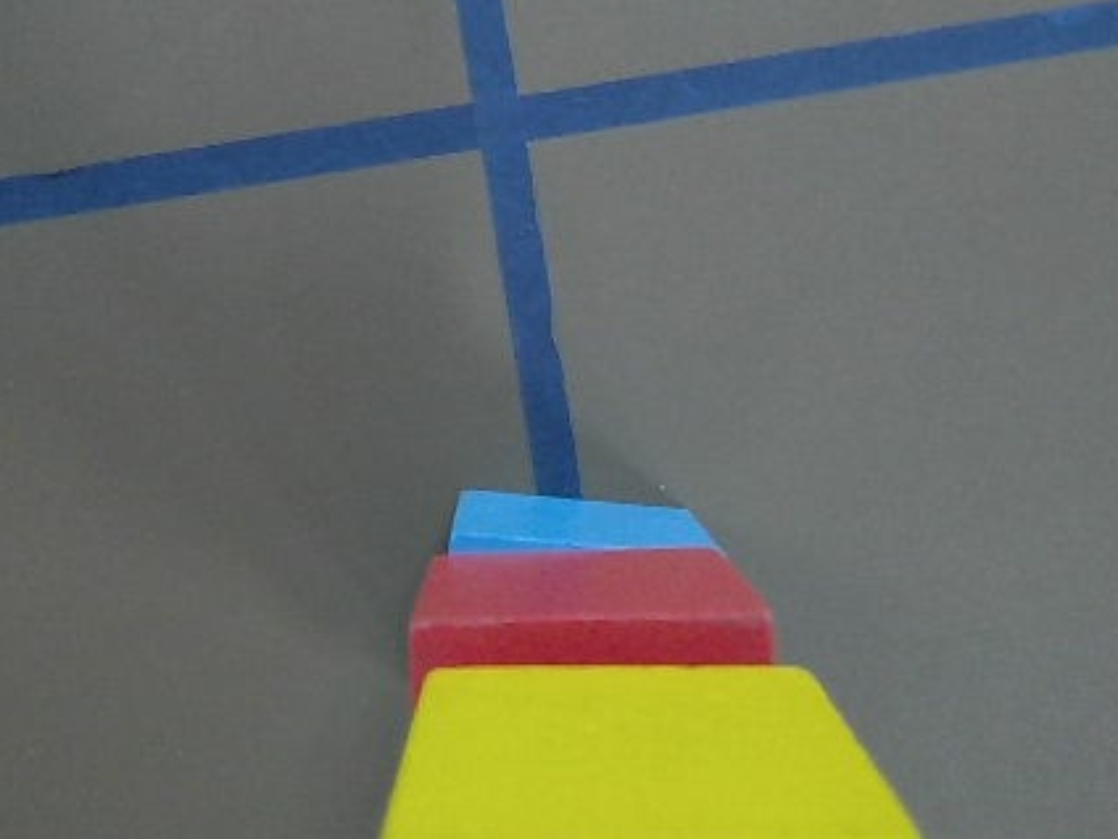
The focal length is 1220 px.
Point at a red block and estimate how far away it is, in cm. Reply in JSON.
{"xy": [560, 605], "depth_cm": 18.3}
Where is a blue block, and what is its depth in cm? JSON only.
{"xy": [497, 521], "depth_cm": 24.0}
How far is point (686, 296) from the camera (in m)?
0.268
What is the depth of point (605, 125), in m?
0.266
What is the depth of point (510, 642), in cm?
17.5
